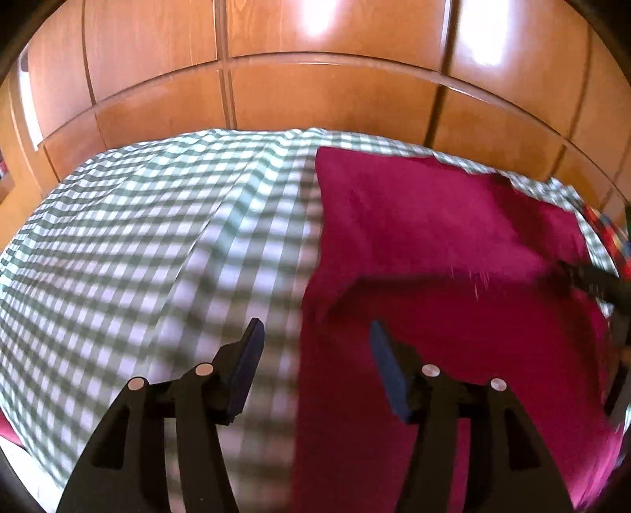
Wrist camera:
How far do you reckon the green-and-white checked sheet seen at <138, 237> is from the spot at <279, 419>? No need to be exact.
Looks like 23 cm.
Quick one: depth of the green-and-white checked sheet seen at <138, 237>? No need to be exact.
It's about 21 cm away.
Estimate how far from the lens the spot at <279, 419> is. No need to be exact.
About 12 cm.
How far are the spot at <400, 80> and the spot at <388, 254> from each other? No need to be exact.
They're about 36 cm apart.
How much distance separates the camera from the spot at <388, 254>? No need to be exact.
About 17 cm.
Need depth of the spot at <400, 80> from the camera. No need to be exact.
It's about 31 cm away.
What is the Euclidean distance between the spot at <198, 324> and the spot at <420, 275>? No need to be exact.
16 cm
